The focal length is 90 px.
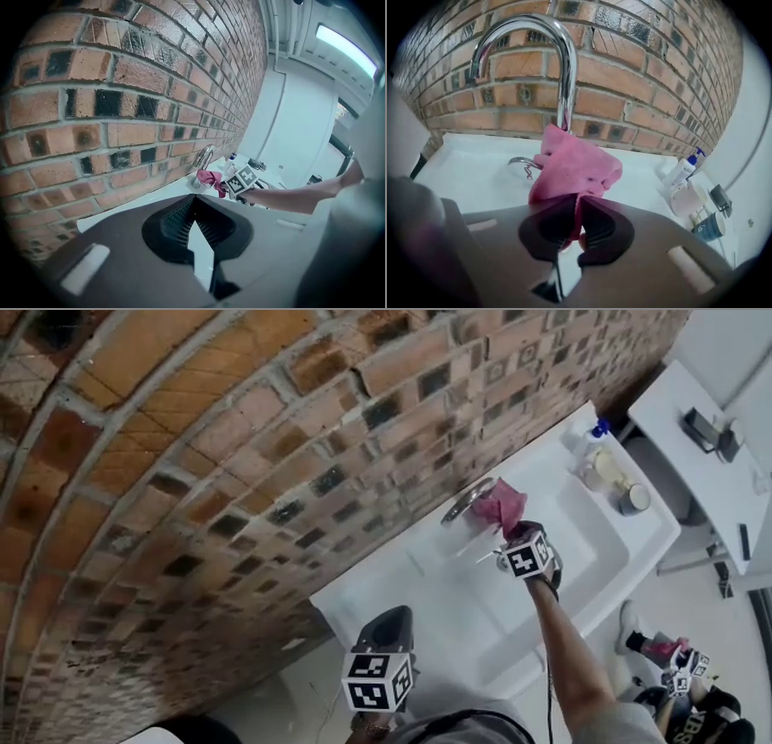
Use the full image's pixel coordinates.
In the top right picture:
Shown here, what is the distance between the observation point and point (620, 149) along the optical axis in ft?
0.853

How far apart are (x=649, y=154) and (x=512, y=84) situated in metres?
0.443

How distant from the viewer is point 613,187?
20.3cm

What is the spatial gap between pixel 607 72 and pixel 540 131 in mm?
192

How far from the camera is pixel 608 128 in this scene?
21.4cm

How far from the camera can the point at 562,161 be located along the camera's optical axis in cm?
9.4

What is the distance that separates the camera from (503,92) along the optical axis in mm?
137

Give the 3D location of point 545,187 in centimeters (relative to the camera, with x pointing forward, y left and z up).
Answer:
(8.4, 3.4, -3.5)

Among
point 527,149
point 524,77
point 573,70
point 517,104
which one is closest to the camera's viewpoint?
point 573,70

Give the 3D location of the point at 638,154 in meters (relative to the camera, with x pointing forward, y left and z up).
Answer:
(0.273, -0.196, -0.004)

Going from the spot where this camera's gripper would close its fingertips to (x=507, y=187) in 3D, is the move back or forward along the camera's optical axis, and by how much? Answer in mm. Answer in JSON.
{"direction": "forward", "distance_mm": 45}

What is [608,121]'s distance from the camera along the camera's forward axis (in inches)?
7.98

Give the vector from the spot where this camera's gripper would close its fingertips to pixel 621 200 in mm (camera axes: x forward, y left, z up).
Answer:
(85, -106, -61)

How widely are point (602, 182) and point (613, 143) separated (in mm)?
168

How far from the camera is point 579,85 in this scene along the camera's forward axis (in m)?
0.150

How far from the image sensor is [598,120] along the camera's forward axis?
7.83 inches

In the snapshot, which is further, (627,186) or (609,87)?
(627,186)

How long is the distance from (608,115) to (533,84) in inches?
6.61

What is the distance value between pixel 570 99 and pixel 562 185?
10.5cm

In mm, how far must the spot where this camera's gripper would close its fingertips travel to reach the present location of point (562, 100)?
122

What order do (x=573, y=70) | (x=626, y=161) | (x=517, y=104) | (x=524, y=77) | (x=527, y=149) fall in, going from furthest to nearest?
(x=626, y=161)
(x=527, y=149)
(x=517, y=104)
(x=524, y=77)
(x=573, y=70)

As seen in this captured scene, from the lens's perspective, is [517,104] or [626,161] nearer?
[517,104]

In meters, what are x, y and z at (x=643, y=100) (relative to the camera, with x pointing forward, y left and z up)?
(0.169, -0.149, 0.120)

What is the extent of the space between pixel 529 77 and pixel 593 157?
7.29 inches

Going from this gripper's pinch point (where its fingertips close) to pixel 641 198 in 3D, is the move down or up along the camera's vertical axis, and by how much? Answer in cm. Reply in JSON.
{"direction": "down", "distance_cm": 7.0}

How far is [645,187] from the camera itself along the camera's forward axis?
0.724ft

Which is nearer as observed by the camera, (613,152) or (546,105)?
(546,105)
